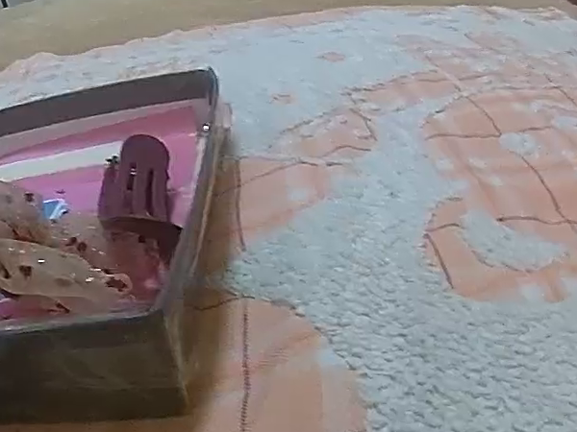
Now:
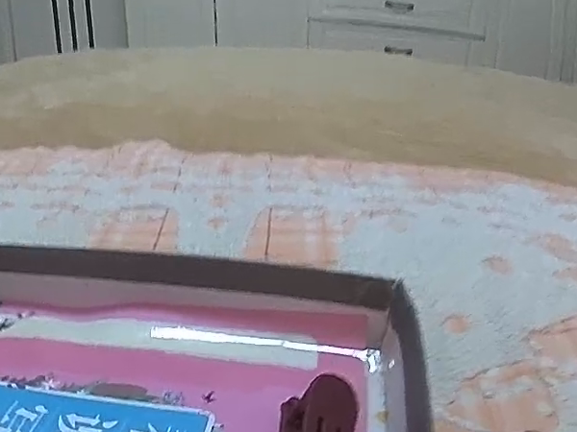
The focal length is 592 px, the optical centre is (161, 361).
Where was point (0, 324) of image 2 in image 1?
out of view
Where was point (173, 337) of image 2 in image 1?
[37, 164]
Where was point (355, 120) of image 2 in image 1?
[229, 0]
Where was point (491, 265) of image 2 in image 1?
[327, 59]
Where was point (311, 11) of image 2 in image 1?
out of view
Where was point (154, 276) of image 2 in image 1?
[16, 126]
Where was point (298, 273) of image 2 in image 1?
[125, 86]
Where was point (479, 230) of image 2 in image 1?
[323, 43]
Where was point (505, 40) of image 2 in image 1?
out of view
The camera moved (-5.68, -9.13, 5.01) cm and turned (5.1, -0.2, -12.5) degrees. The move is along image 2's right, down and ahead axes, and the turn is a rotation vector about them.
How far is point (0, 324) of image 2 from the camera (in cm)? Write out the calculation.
In image 1: out of view, so can't triangulate
Depth by eye ≈ 33.1 cm
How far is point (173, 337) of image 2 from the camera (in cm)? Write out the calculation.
In image 1: (37, 164)
Lens distortion: too large to triangulate
Depth by eye ≈ 30.8 cm
